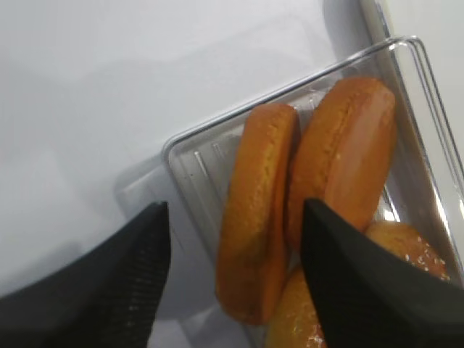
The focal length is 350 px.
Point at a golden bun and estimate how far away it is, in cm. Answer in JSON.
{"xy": [257, 218], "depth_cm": 12.0}
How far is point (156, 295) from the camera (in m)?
0.10
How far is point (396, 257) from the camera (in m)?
0.08
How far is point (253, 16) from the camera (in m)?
0.20
